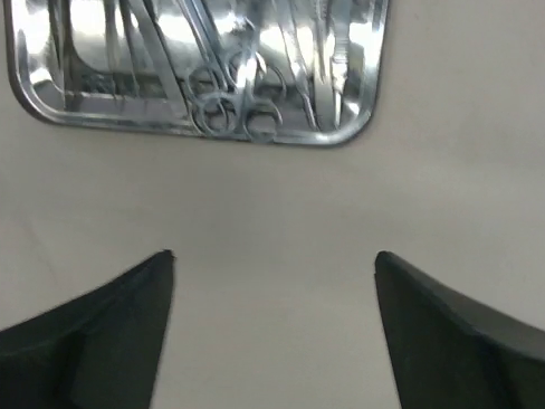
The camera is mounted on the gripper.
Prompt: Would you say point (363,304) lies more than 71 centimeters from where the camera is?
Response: no

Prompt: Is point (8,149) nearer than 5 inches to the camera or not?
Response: no

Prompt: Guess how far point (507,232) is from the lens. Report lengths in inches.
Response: 12.1 inches

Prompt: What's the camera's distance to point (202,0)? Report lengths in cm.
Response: 28.0 centimeters

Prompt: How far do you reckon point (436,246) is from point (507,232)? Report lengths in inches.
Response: 2.0 inches

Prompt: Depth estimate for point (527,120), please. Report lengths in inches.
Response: 11.3 inches

